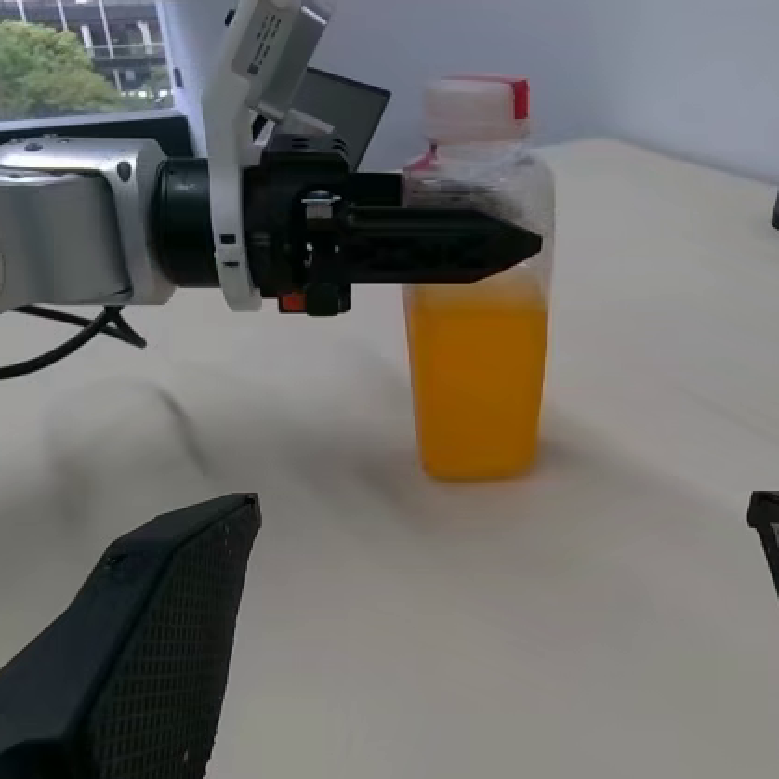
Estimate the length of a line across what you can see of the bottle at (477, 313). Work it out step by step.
Real span ~ 15.9 cm
Edge pixels: (475, 480), (481, 77)
Span in pixels = sqrt((481 - 475)**2 + (480 - 77)**2) = 403 px
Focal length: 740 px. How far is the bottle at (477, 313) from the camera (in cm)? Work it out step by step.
Depth = focal length * real span / span in pixels = 740 * 15.9 / 403 = 29.2 cm
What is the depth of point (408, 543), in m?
0.29
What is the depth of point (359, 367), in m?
0.41
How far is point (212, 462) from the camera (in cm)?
34.1
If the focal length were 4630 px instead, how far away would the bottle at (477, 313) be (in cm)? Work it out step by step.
Depth = focal length * real span / span in pixels = 4630 * 15.9 / 403 = 182.7 cm
